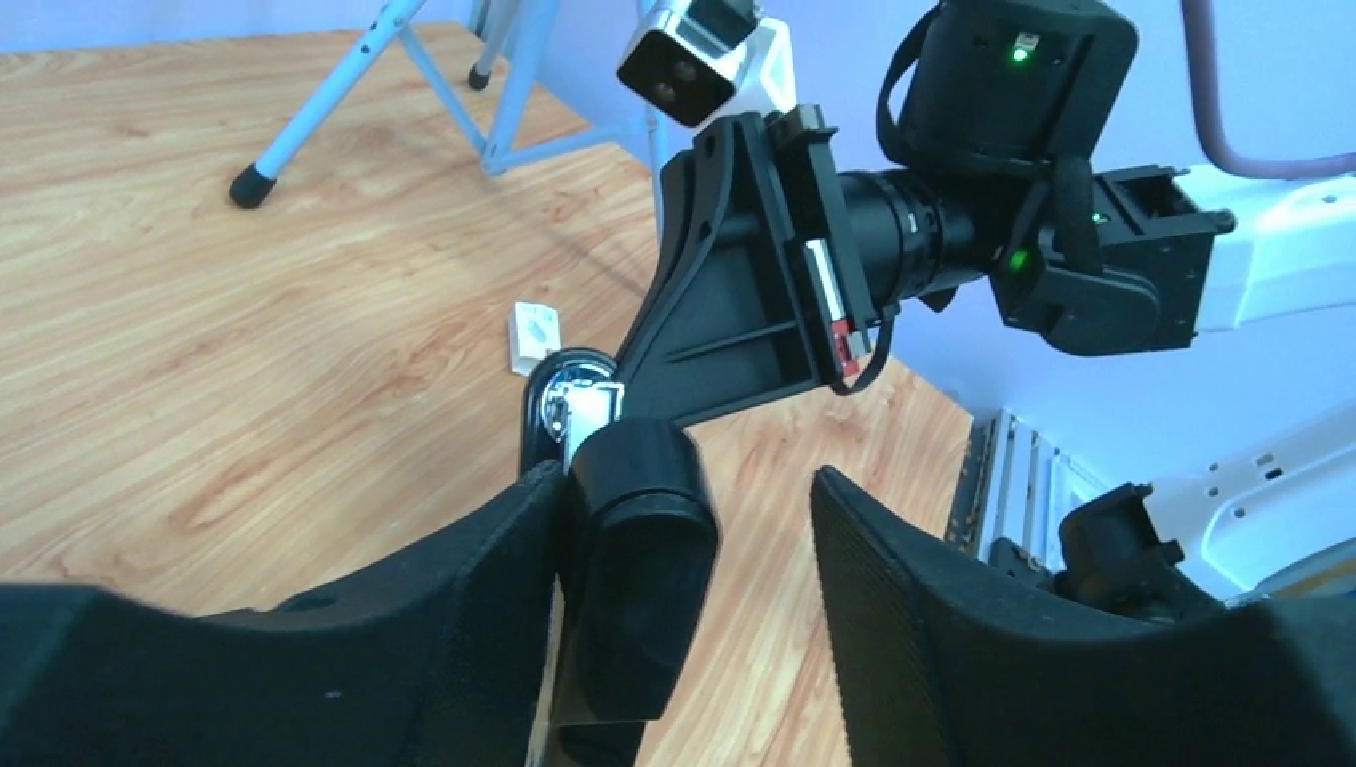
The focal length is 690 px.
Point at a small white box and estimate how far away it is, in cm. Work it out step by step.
Position in the image: (534, 320)
Edge pixels: (509, 339), (560, 339)
Span in pixels = 560 − 509 = 51 px
Actual span ≈ 3.4 cm
Depth = focal length × actual span / span in pixels = 690 × 3.4 / 51 = 46.0 cm
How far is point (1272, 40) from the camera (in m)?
0.512
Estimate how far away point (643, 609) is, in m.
0.120
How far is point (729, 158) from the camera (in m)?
0.236
